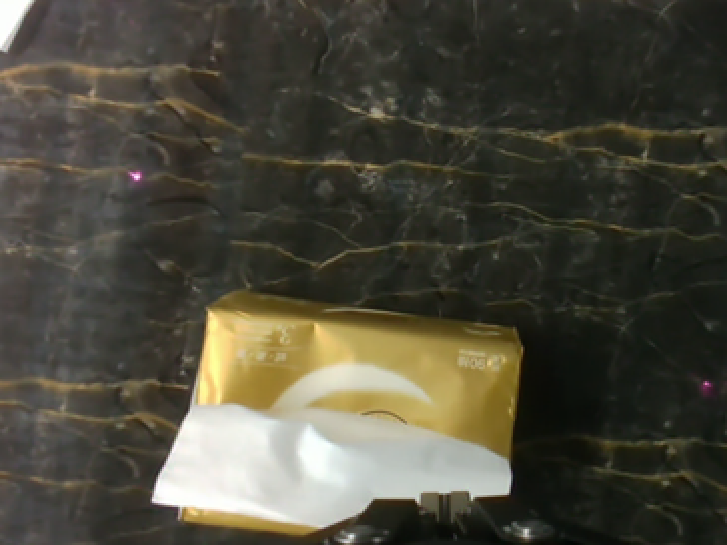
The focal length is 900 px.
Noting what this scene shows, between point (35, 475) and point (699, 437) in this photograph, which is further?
point (35, 475)

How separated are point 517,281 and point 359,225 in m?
0.08

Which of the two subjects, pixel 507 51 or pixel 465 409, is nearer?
pixel 465 409

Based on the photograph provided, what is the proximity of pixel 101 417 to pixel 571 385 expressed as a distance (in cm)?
22.2

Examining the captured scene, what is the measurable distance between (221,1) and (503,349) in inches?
8.18

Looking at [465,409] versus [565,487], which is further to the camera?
[565,487]

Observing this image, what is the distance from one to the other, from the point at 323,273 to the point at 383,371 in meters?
0.07

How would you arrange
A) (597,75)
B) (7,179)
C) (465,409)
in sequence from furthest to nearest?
1. (7,179)
2. (597,75)
3. (465,409)

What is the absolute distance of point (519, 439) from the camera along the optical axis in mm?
424

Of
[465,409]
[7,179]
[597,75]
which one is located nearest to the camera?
[465,409]

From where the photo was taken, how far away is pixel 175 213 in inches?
17.13

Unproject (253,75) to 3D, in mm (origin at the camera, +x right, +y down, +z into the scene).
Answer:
(-51, -92, 428)

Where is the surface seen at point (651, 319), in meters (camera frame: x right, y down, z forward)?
(0.135, 0.022, 0.414)

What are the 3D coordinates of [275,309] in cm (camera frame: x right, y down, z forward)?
(-3.7, 1.6, 38.7)

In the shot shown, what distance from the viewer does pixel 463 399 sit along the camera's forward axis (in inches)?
14.51

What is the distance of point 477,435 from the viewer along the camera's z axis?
37.0 cm

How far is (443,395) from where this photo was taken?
1.211ft

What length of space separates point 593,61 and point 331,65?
0.12 meters

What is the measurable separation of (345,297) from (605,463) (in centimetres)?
14.6

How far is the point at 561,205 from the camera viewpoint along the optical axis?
1.364 feet

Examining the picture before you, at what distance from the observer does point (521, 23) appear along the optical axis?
1.357 ft

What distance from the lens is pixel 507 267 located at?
0.42 meters

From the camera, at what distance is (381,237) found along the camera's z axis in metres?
0.43
